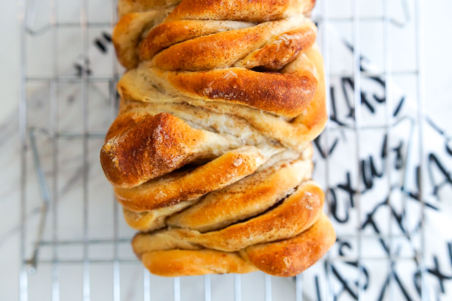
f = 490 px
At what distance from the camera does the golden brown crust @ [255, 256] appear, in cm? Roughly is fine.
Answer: Depth: 27 centimetres.
